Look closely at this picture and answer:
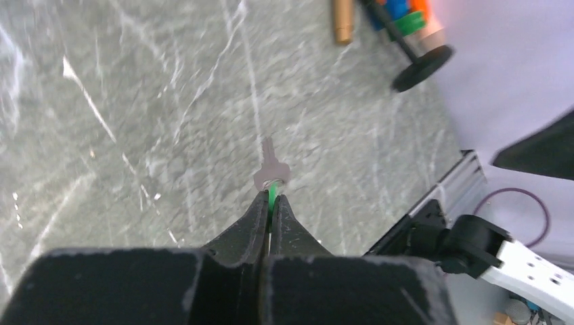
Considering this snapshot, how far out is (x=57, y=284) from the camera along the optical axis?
0.03m

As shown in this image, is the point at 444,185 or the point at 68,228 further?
the point at 444,185

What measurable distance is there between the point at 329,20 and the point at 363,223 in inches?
13.70

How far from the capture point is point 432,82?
623 millimetres

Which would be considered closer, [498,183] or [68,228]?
[68,228]

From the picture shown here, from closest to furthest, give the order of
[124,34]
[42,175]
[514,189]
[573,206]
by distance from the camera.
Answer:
[42,175]
[124,34]
[573,206]
[514,189]

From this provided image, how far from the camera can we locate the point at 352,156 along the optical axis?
1.633ft

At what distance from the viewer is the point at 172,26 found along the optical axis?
0.36 m

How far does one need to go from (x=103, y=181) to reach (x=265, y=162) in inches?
7.84

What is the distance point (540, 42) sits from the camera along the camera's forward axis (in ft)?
1.63

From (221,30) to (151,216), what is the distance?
0.846 ft

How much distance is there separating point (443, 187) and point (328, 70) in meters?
0.36

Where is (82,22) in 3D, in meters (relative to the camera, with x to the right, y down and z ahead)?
(-0.224, -0.155, 0.316)

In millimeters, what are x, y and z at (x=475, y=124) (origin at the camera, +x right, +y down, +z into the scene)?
(421, -89, 643)

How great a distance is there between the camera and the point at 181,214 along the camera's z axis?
35.7 cm

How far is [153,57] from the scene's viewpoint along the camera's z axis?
0.35 m

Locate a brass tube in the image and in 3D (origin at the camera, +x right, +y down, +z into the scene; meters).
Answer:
(343, 20), at (0.092, -0.232, 0.469)

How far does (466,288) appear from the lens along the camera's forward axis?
637 millimetres

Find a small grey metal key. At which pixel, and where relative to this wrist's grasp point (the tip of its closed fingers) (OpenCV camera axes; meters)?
(271, 166), offset (-0.016, -0.015, 0.271)
